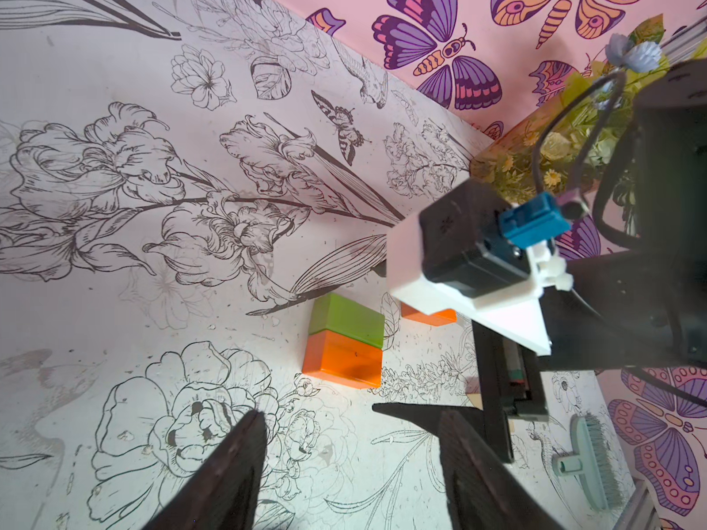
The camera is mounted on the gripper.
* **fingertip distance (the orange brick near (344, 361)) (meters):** 0.143
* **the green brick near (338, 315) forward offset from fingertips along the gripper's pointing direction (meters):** 0.139
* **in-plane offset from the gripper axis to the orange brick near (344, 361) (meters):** left: 0.009 and down: 0.085
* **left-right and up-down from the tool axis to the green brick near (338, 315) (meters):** left: 0.014 and down: 0.062
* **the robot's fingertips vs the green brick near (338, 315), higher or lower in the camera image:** lower
